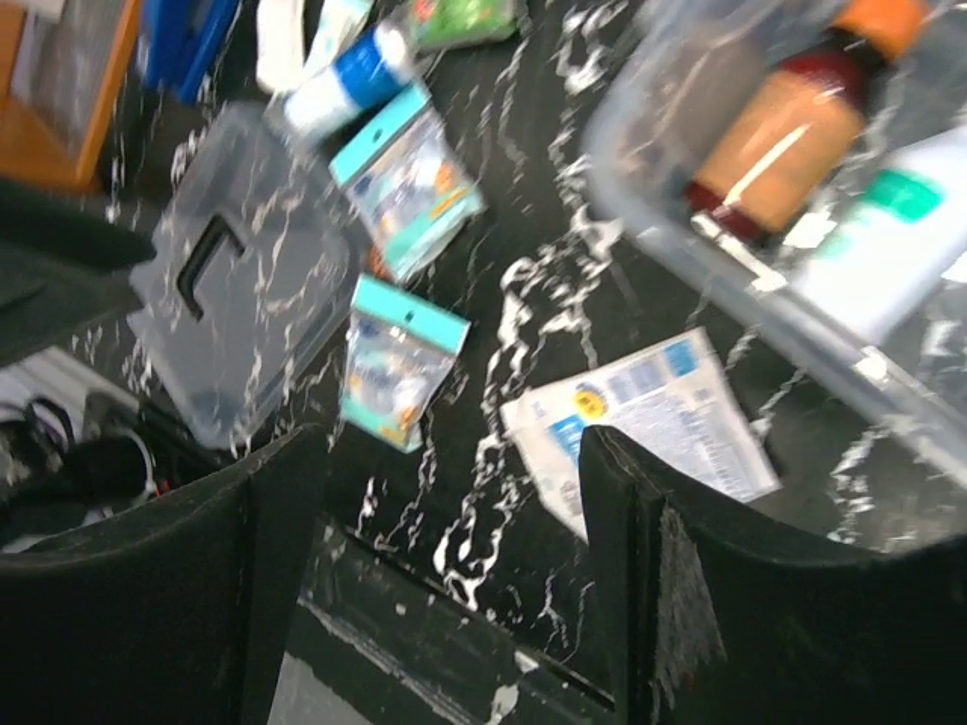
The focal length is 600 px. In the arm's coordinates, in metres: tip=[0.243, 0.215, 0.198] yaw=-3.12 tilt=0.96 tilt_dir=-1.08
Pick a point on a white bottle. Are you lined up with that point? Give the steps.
White bottle: at (874, 271)
Where the gripper would land if it went straight down: (640, 385)
Error right in the image ≈ 0.094 m
Error up in the image ≈ 0.049 m
Image right, in the arm's axes = (cos(yaw), sin(yaw)) = (cos(-3.12), sin(-3.12)) = (-1.000, -0.022)
Image up, in the arm's axes = (-sin(yaw), cos(yaw)) = (0.022, -1.000)
Move = error right × image right + error up × image up = 0.094 × (-1.000, -0.022) + 0.049 × (0.022, -1.000) = (-0.093, -0.051) m
Goal = tip + move = (0.243, 0.215) + (-0.093, -0.051) = (0.150, 0.164) m
Length of the move = √((-0.093)² + (-0.051)²) = 0.106 m
Lined up (within 0.02 m)? 0.106 ≥ 0.02, so no
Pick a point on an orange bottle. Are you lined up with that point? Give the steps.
Orange bottle: at (804, 120)
Where the gripper would land if it went straight down: (640, 385)
Error right in the image ≈ 0.069 m
Error up in the image ≈ 0.107 m
Image right, in the arm's axes = (cos(yaw), sin(yaw)) = (cos(-3.12), sin(-3.12)) = (-1.000, -0.022)
Image up, in the arm's axes = (-sin(yaw), cos(yaw)) = (0.022, -1.000)
Move = error right × image right + error up × image up = 0.069 × (-1.000, -0.022) + 0.107 × (0.022, -1.000) = (-0.067, -0.109) m
Goal = tip + move = (0.243, 0.215) + (-0.067, -0.109) = (0.176, 0.106) m
Length of the move = √((-0.067)² + (-0.109)²) = 0.128 m
Lined up (within 0.02 m)? 0.128 ≥ 0.02, so no
